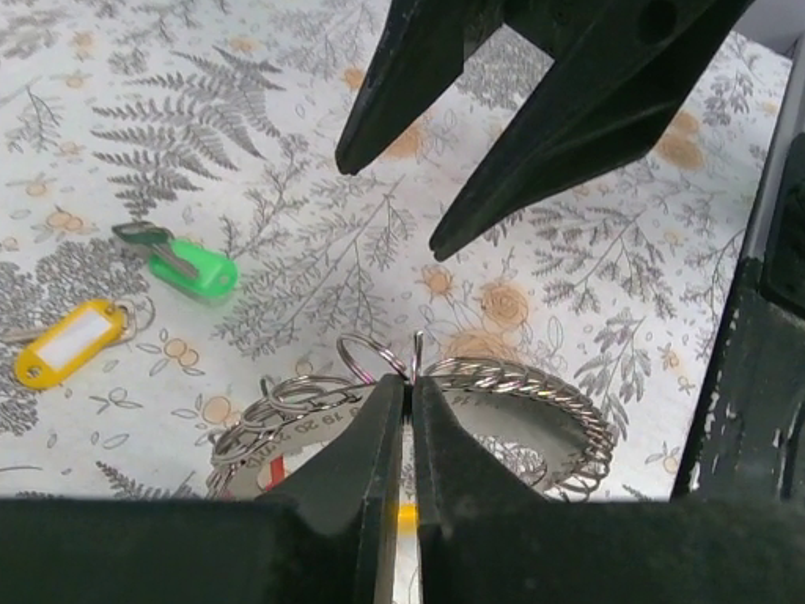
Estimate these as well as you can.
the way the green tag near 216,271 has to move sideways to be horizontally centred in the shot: right.
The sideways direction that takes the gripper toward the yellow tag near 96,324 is left.
